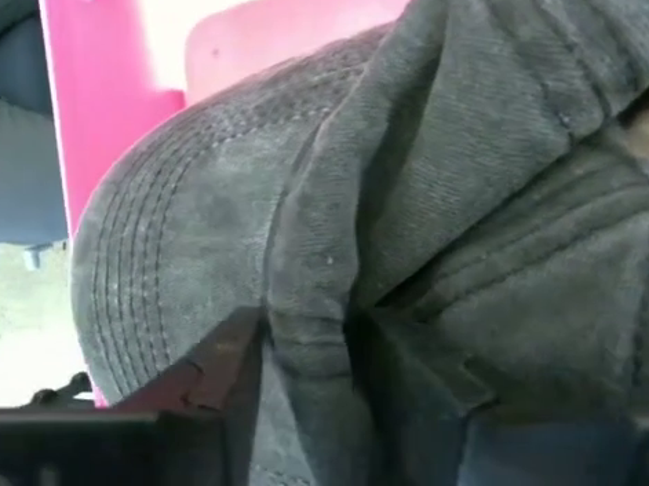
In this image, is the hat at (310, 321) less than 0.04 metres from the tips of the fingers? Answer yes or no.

yes

